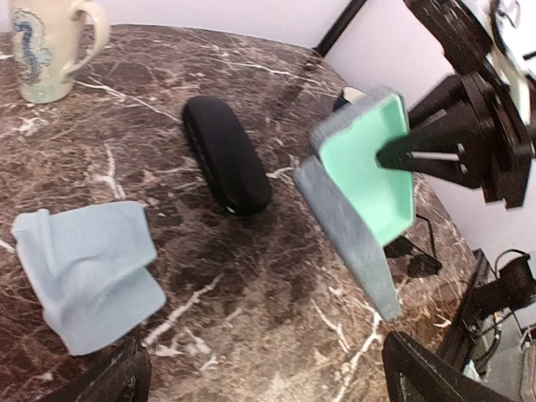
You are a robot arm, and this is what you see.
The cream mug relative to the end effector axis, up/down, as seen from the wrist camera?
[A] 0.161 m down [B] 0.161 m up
B
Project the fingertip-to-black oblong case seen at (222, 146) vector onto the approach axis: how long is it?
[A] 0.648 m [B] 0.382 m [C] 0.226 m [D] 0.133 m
C
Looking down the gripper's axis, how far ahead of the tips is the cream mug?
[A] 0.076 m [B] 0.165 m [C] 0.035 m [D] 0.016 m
B
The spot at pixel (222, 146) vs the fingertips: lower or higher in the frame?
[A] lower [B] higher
B
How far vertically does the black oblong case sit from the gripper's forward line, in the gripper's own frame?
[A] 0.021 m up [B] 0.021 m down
A
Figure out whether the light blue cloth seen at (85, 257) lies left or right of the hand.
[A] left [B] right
A
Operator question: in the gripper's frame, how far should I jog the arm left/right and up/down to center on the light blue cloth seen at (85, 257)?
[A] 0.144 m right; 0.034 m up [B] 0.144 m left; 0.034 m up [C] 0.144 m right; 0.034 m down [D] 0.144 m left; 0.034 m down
D
